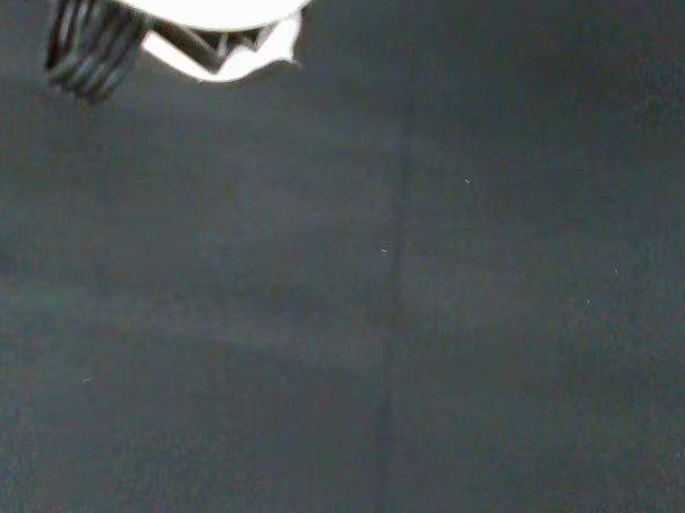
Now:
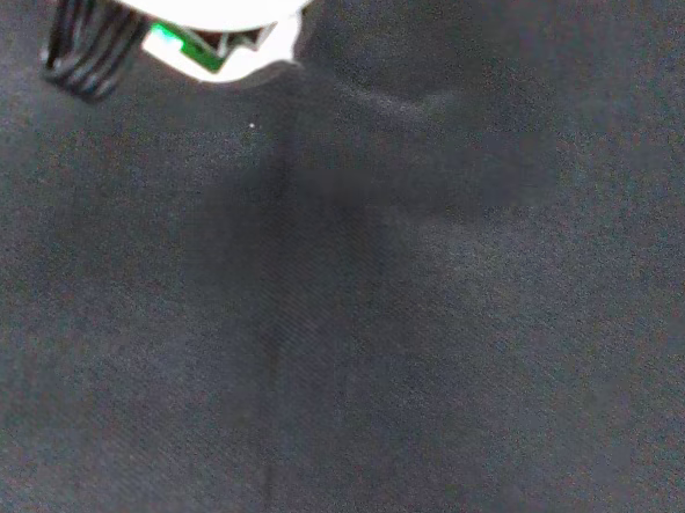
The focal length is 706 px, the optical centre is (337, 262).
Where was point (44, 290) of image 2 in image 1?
[297, 308]
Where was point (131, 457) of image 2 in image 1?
[334, 382]
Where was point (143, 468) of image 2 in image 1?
[338, 387]
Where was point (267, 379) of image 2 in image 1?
[388, 358]
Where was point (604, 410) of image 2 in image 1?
[526, 389]
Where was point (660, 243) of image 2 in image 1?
[559, 321]
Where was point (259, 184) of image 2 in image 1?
[385, 272]
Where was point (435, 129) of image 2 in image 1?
[464, 255]
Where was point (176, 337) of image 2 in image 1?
[351, 335]
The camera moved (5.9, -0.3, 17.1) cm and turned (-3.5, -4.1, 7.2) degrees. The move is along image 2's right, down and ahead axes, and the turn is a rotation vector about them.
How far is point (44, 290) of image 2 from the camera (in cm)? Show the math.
Same point in image 1: (297, 308)
Lens distortion: small
Corrected for the turn = (297, 308) rotated by (3.5, 4.1, -7.2) degrees = (351, 266)
Shift in x = 351 − 44 = 307 px
Pixels from centre = 351 − 337 = 14 px
Depth = (focal length × move right − pixels from centre × move ahead) ÷ shift = (706 × 5.9 − 14 × 17.1) ÷ 307 = (4165.4 − 239.4) ÷ 307 = 3926 ÷ 307 = 12.8 cm
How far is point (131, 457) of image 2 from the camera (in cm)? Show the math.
Same point in image 1: (334, 382)
Lens distortion: small
Corrected for the turn = (334, 382) rotated by (3.5, 4.1, -7.2) degrees = (397, 335)
Shift in x = 397 − 131 = 266 px
Pixels from centre = 397 − 337 = 60 px
Depth = (focal length × move right − pixels from centre × move ahead) ÷ shift = (706 × 5.9 − 60 × 17.1) ÷ 266 = (4165.4 − 1026) ÷ 266 = 3139.4 ÷ 266 = 11.8 cm
